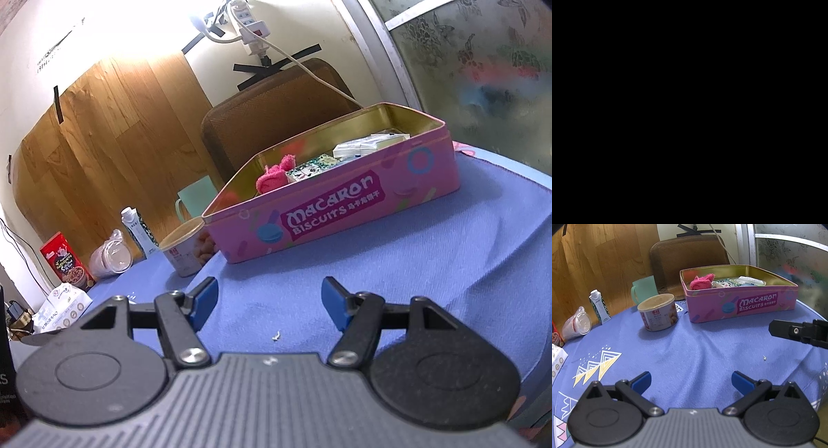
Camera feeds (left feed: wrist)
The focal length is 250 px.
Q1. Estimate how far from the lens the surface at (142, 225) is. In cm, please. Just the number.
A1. 56.9

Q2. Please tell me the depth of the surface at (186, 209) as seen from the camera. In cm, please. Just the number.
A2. 52.8

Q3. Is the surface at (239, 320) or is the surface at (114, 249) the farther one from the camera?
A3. surface at (114, 249)

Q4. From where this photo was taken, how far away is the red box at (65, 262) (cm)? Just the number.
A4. 54.6

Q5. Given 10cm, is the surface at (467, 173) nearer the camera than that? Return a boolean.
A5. False

